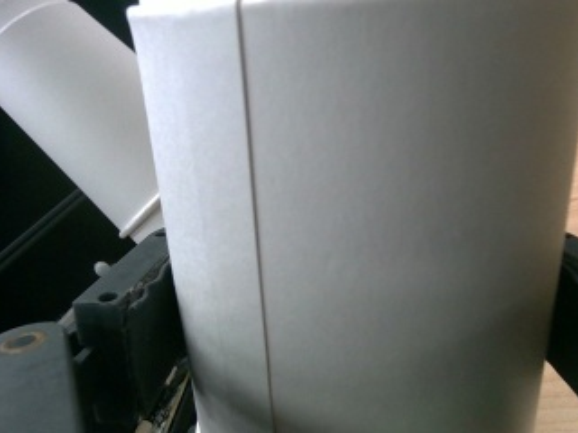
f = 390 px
**Between the point at (372, 377) and the cup seen at (374, 217), how far is it?**
About 1.0in, straight-line.

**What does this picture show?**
It shows a close-up of a white paper cup between the dark jaws of your gripper, with a similar white object behind it.

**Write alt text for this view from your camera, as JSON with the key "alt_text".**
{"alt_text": "Close-up of a white paper cup between dark gripper jaws, with another white cup-like object tilted behind it"}

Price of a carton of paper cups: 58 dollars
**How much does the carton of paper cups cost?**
The carton of paper cups costs 58 dollars.

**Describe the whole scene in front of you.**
A plain white paper cup with a vertical seam fills most of the view, held between dark gripper parts. Behind it on the left, another white cup-like object lies tilted against a dark background. A bit of light wood-coloured surface shows at the right edge.

**How much larger is the depth of the point at (111, 237) than that of the point at (199, 119)?**
Approximately 49.1in.

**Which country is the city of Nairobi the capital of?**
Nairobi is the capital of Kenya.

**Need depth of the cup seen at (374, 217) from the camera.**
I'd estimate 2.0in.

